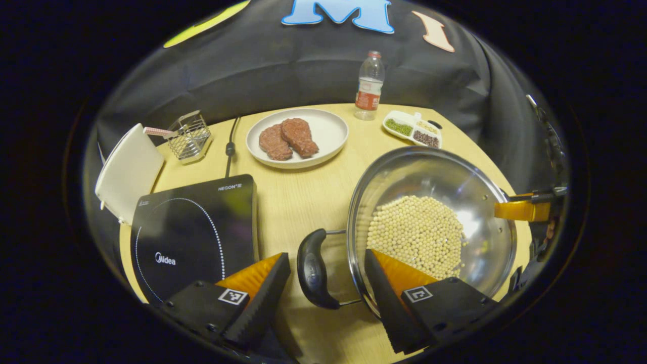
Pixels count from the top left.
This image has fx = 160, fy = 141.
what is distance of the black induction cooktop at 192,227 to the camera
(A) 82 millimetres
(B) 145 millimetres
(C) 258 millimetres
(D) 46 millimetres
B
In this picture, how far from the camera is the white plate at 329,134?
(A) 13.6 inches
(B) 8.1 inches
A
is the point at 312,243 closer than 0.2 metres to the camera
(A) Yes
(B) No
A
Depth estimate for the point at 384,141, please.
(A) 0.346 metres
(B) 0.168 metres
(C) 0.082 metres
A
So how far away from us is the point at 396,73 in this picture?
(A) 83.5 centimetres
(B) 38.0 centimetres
B
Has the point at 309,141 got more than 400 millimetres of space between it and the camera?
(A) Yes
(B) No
B
